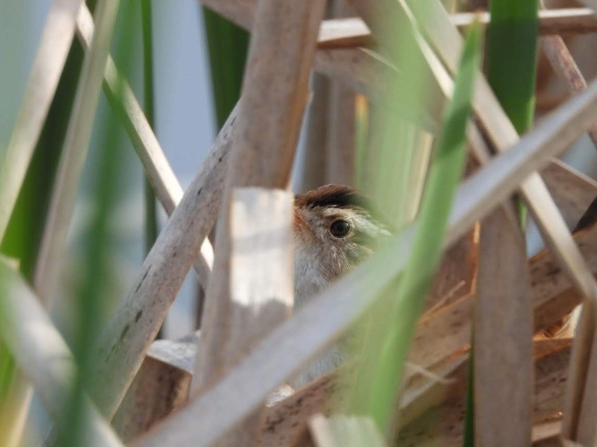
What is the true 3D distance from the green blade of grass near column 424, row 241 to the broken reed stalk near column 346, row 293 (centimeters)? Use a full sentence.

The distance separating the green blade of grass near column 424, row 241 and the broken reed stalk near column 346, row 293 is roughly 2.9 centimetres.

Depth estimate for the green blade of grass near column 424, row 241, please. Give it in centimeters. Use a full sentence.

The green blade of grass near column 424, row 241 has a depth from the camera of 29.5 centimetres.

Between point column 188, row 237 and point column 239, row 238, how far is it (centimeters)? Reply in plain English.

Straight-line distance, point column 239, row 238 to point column 188, row 237: 8.6 centimetres.

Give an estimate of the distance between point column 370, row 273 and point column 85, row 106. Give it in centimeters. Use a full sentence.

The real-world distance between point column 370, row 273 and point column 85, row 106 is approximately 9.7 centimetres.

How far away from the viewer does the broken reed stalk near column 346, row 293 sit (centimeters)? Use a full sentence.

The estimated depth of the broken reed stalk near column 346, row 293 from the camera is 31.6 centimetres.

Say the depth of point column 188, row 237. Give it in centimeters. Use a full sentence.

Seen from the camera, point column 188, row 237 lies at a depth of 41.6 centimetres.

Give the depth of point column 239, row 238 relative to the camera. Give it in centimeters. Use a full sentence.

From the lens, point column 239, row 238 is about 33.3 centimetres away.

